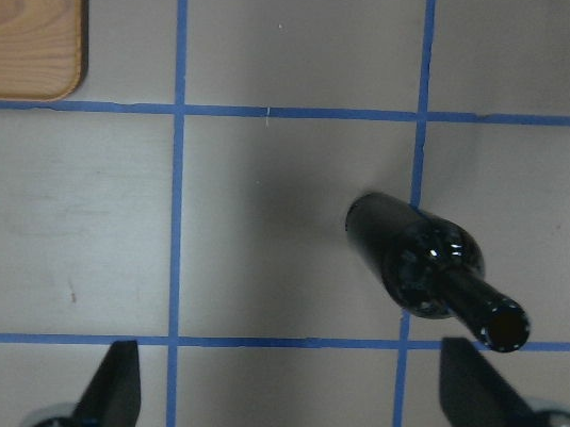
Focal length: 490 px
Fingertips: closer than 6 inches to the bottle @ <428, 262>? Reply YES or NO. NO.
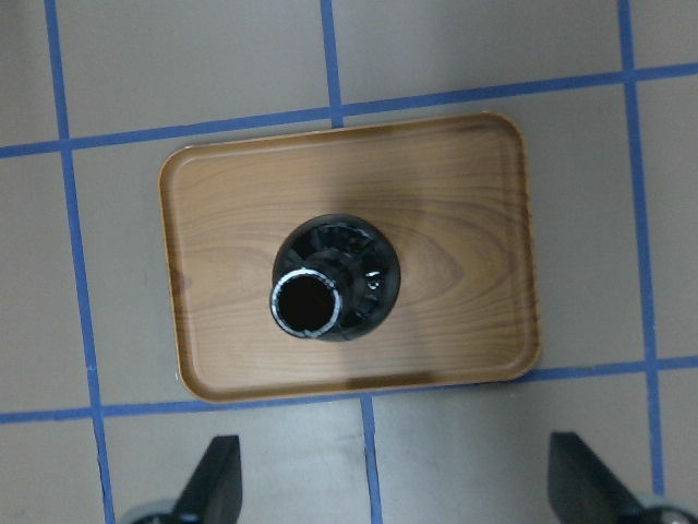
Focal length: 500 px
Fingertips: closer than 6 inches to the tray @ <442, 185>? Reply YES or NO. NO.
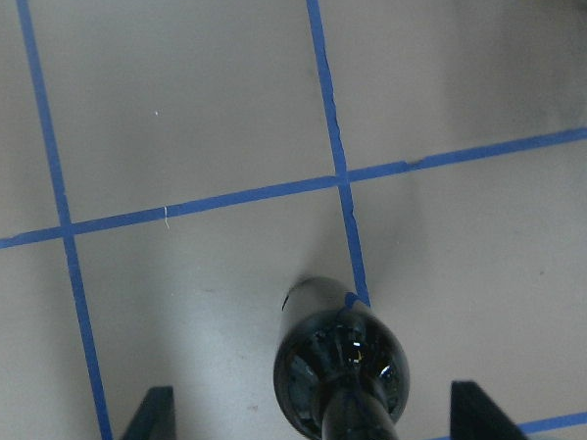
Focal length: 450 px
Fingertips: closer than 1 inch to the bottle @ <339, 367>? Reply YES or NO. NO.
